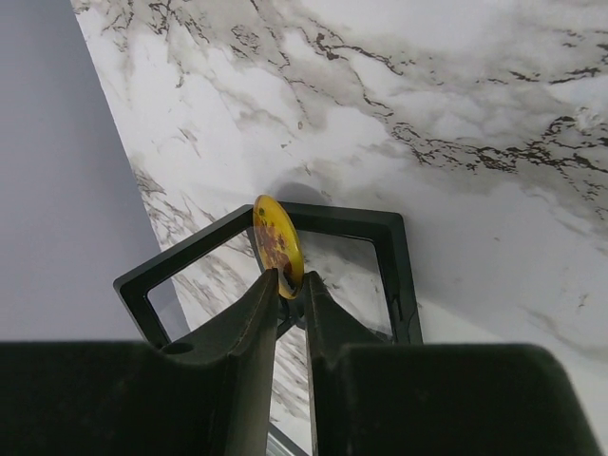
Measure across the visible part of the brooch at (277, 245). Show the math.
Real size ~ 4.3 cm
Opposite edges: (266, 196), (290, 300)
Apparent size = sqrt((290 - 266)**2 + (300 - 196)**2) = 107 px
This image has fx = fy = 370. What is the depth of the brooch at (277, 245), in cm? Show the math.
Distance from the camera = focal length * real size / apparent size = 370 * 4.3 / 107 = 14.9 cm
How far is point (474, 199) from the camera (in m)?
0.107
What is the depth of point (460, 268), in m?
0.122
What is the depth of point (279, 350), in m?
0.250
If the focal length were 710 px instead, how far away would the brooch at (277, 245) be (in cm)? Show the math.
Distance from the camera = focal length * real size / apparent size = 710 * 4.3 / 107 = 28.5 cm
